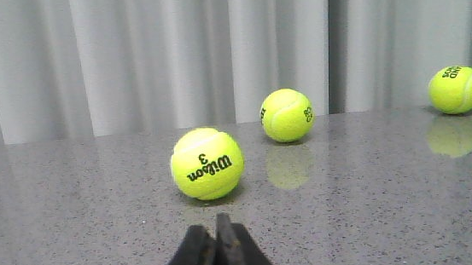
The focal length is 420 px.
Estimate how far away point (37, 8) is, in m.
0.636
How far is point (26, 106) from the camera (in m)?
0.666
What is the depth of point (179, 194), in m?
0.420
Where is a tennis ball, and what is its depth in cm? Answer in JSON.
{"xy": [206, 163], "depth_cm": 36.6}
